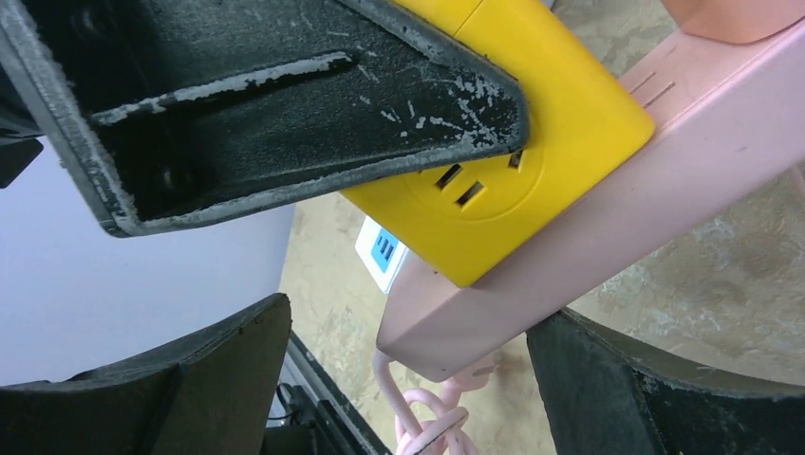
For lining up with the yellow block at pixel column 559, row 114, which lateral direction is correct for the gripper? Answer: right
Ignoring left and right, is the pink strip at pixel column 589, row 218 up or down from the yellow block at pixel column 559, row 114 in the picture? Answer: down
Can you confirm whether the pink strip at pixel column 589, row 218 is to the right of the gripper? Reply YES or NO. Answer: YES
